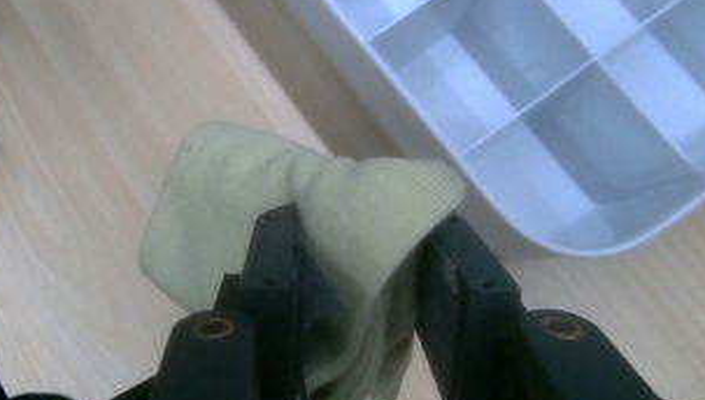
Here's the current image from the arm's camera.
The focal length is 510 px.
Input: Distance from the surface at (10, 47) to the surface at (26, 110)? Report lengths in m. Answer in JSON.
Output: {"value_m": 0.040}
Input: Can you tell me which is farther away, the surface at (10, 47) or the surface at (415, 26)? Answer in JSON.
Output: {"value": "surface at (10, 47)"}
Input: Tell me if the surface at (557, 26) is farther away than the surface at (112, 156). Answer in JSON.
Output: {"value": false}
Input: 0.21 m — is the surface at (198, 36) closer than that to the camera? Answer in JSON.
Output: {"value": false}
Input: Along the viewing direction, how far away is the surface at (152, 291)? Report lengths in m. Answer in JSON.
Output: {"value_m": 0.251}
Input: Tell me how far into the scene the surface at (26, 110) sits, measured from the camera. Report lengths in m. Answer in JSON.
Output: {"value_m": 0.268}
Input: If I drew a straight line from the surface at (415, 26) to the surface at (557, 26), how long would it be? Report lengths in m. Answer in JSON.
Output: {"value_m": 0.059}
